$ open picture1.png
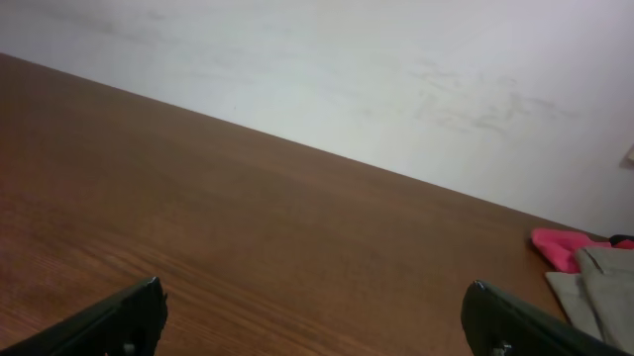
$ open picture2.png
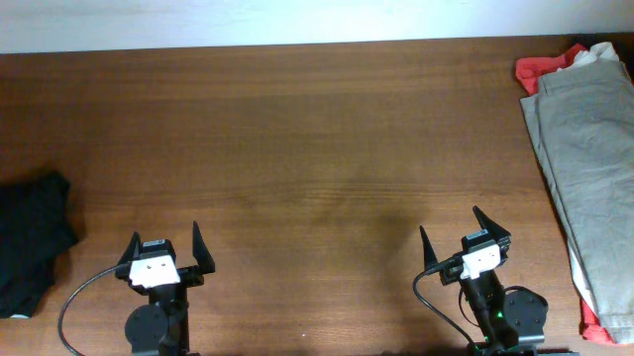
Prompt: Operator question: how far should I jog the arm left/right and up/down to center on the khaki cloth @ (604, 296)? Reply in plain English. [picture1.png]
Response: Slide 0.334 m to the right and 0.207 m down.

